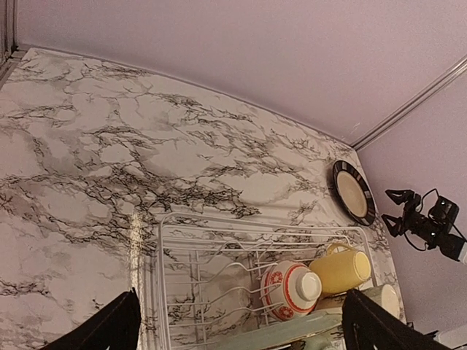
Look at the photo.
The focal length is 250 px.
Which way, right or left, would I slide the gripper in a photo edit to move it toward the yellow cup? right
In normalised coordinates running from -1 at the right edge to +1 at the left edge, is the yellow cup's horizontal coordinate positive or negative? negative
